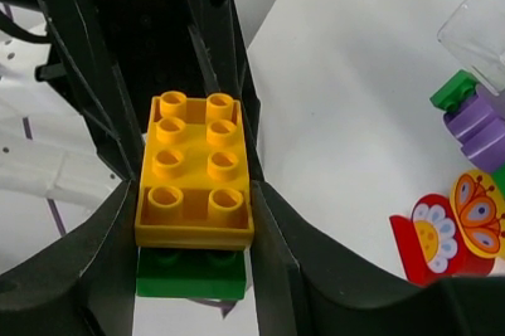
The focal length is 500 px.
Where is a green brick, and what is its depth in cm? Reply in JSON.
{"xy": [461, 86], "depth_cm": 34.5}
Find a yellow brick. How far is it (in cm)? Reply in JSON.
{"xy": [194, 178], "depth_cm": 14.1}
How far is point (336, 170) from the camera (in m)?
0.53
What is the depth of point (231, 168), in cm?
14.0
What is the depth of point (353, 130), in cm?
52.5
